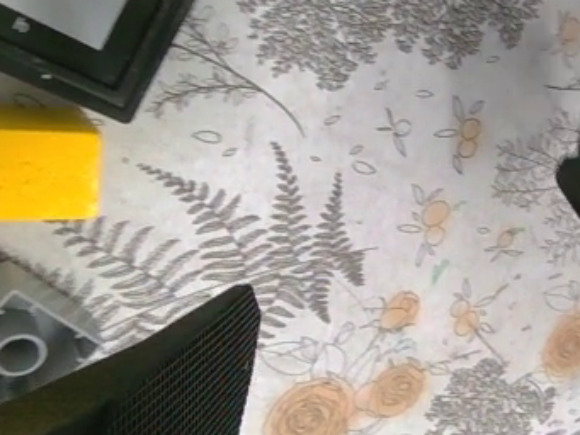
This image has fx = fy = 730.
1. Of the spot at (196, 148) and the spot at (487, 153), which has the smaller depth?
spot at (196, 148)
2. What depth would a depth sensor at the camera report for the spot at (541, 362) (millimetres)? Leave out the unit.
355
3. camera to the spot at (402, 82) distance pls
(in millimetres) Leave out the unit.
263
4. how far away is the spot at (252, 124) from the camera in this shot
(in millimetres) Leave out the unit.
248
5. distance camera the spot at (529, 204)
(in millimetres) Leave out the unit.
311
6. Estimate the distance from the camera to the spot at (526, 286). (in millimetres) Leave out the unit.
329
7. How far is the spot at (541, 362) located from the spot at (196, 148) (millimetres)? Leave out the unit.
214
